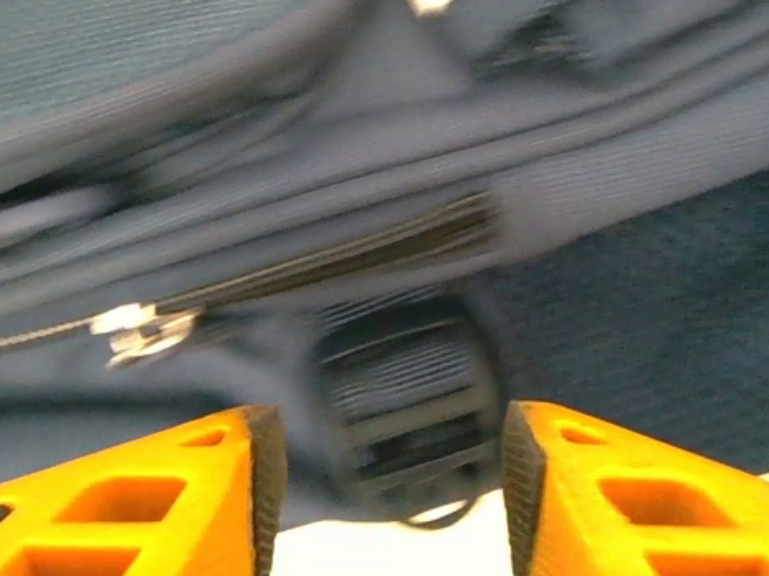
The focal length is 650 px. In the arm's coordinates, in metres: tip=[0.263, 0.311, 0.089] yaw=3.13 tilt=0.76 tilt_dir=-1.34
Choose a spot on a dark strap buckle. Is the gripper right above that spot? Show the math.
Dark strap buckle: pixel (405, 408)
Where the gripper would land: (426, 423)
Error right in the picture ≈ -0.003 m
Error up in the picture ≈ 0.003 m
Picture right, in the arm's axes = (cos(yaw), sin(yaw)) = (cos(3.13), sin(3.13)) = (-1.000, 0.012)
Picture up, in the arm's axes = (-sin(yaw), cos(yaw)) = (-0.012, -1.000)
Move = error right × picture right + error up × picture up = -0.003 × (-1.000, 0.012) + 0.003 × (-0.012, -1.000) = (0.003, -0.003) m
Target = tip + move = (0.263, 0.311) + (0.003, -0.003) = (0.266, 0.308) m
Distance to move = √(0.003² + (-0.003)²) = 0.004 m
Lined up (within 0.02 m)? 0.004 < 0.02, so yes
